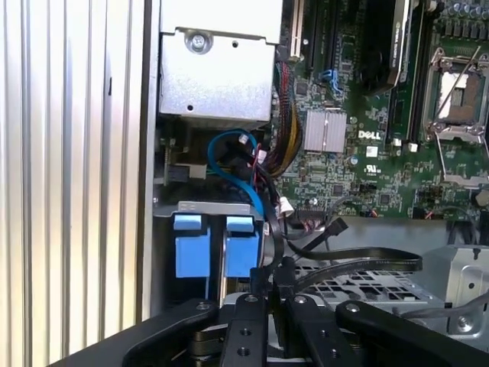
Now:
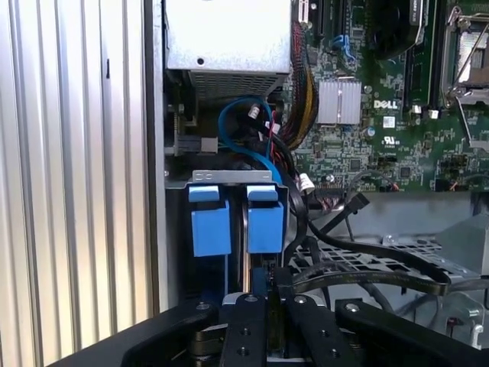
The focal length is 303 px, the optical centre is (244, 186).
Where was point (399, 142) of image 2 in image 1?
[381, 171]
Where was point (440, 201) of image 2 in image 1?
[417, 227]
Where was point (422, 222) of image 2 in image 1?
[400, 246]
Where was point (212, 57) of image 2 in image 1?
[200, 105]
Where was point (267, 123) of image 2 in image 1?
[252, 153]
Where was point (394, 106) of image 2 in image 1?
[377, 137]
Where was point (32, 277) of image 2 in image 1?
[26, 278]
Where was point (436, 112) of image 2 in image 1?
[415, 145]
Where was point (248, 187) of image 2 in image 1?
[228, 218]
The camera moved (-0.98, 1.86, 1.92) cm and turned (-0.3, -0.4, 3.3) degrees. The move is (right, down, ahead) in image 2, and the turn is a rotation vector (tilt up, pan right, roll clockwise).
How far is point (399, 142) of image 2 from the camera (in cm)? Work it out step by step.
Match in image 1: (381, 171)
Lens distortion: small
Corrected for the turn = (381, 171) rotated by (0.3, 0.4, -3.3) degrees = (382, 161)
Disparity in y = 161 - 142 = 19 px
Pixels from centre = 161 - 186 = -25 px
Depth = (focal length * move down - pixels from centre * move ahead) / disparity = (303 * 1.86 - (-25) * 1.92) / 19 = (563.58 - (-48)) / 19 = 611.58 / 19 = 32.2 cm
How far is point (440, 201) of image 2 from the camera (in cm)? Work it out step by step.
Match in image 1: (417, 227)
Lens distortion: small
Corrected for the turn = (417, 227) rotated by (0.3, 0.4, -3.3) degrees = (422, 215)
Disparity in x = 422 - 440 = -18 px
Pixels from centre = 422 - 244 = 178 px
Depth = (focal length * move right - pixels from centre * move ahead) / disparity = (303 * (-0.98) - 178 * 1.92) / (-18) = (-296.94 - 341.76) / (-18) = -638.7 / (-18) = 35.5 cm
